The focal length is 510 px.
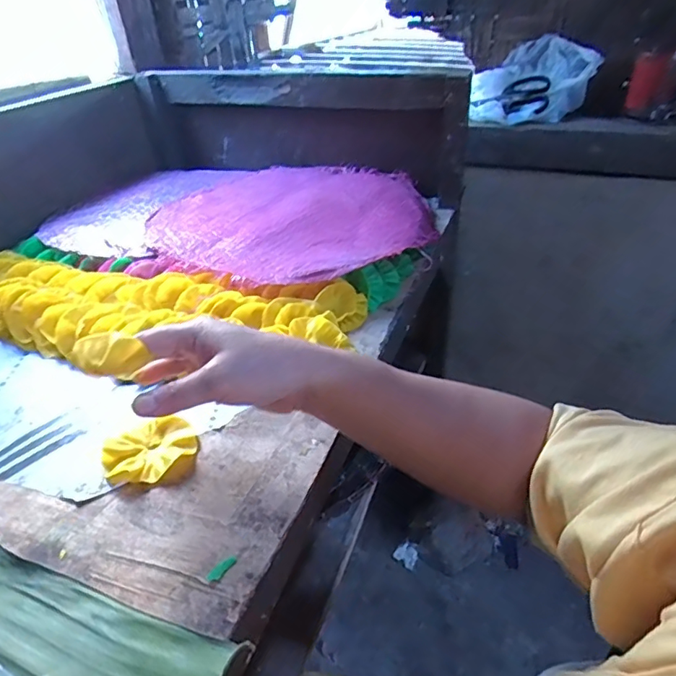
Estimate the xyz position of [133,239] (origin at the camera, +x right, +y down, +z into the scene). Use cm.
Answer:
(-25.3, -12.2, 63.6)

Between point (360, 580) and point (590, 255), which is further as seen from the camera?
point (360, 580)

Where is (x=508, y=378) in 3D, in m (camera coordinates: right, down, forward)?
(0.337, 0.081, 1.014)

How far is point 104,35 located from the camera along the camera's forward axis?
97.2 cm

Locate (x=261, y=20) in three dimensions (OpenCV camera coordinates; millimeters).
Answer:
(-138, -569, 921)

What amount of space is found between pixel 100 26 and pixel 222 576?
1.04m

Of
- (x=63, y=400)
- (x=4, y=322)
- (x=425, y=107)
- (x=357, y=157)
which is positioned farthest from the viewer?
(x=357, y=157)

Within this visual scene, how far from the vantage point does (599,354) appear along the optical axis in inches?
36.28

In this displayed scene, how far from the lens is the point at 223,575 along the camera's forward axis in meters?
0.32

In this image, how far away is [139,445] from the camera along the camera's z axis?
0.41 meters

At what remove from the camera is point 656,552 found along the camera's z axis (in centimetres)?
23.4

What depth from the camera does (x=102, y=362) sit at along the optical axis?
1.066 feet

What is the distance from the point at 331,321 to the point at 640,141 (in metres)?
0.52

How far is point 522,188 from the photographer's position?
823 mm

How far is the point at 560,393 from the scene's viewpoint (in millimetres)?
1004

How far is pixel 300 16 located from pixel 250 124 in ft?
4.82

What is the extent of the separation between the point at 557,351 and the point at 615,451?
73.6cm

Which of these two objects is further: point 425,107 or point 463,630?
point 463,630

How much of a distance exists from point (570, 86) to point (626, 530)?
68.7cm

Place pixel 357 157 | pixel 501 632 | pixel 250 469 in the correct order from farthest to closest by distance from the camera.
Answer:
pixel 501 632, pixel 357 157, pixel 250 469

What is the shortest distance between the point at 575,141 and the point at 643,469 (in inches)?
24.11

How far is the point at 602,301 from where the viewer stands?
0.90m
